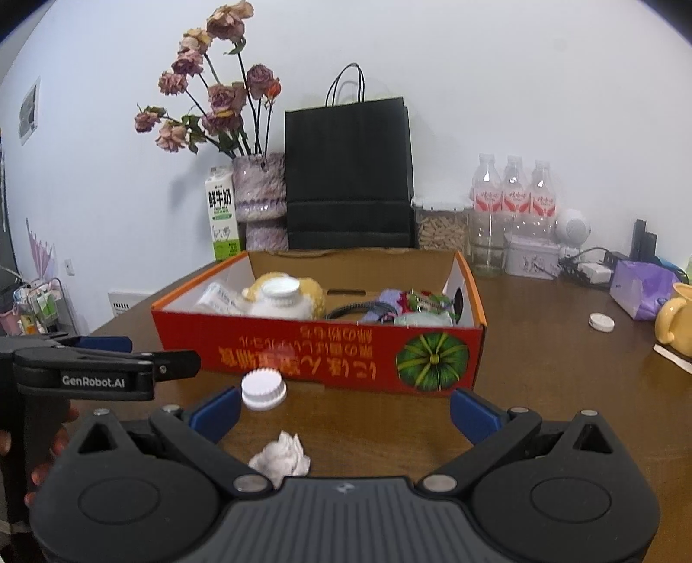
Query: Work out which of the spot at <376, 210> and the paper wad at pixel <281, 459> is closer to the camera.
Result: the paper wad at pixel <281, 459>
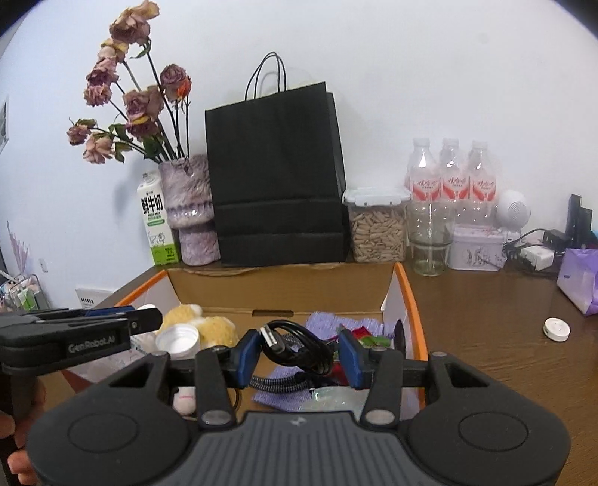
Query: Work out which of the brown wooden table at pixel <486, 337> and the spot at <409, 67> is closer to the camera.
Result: the brown wooden table at pixel <486, 337>
